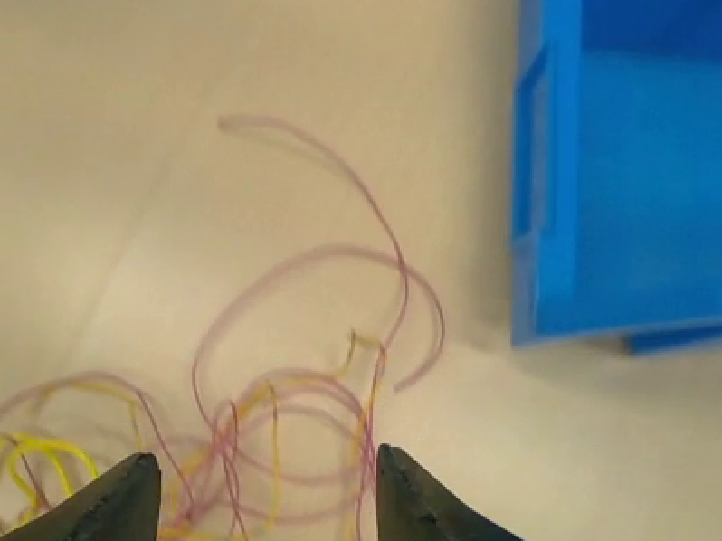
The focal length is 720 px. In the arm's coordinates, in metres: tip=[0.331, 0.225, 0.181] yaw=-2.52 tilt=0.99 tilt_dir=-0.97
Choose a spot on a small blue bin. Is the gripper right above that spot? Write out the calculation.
Small blue bin: pixel (692, 160)
Spot straight below the gripper: (272, 458)
Gap right in the picture ≈ 0.193 m
Gap up in the picture ≈ 0.131 m
Picture right, in the arm's axes = (cos(yaw), sin(yaw)) = (cos(-2.52), sin(-2.52)) = (-0.813, -0.582)
Picture up, in the arm's axes = (-sin(yaw), cos(yaw)) = (0.582, -0.813)
Move = gap right × picture right + gap up × picture up = 0.193 × (-0.813, -0.582) + 0.131 × (0.582, -0.813) = (-0.081, -0.219) m
Target = tip + move = (0.331, 0.225) + (-0.081, -0.219) = (0.250, 0.006) m
Length of the move = √((-0.081)² + (-0.219)²) = 0.233 m
Lined up (within 0.02 m)? 0.233 ≥ 0.02, so no
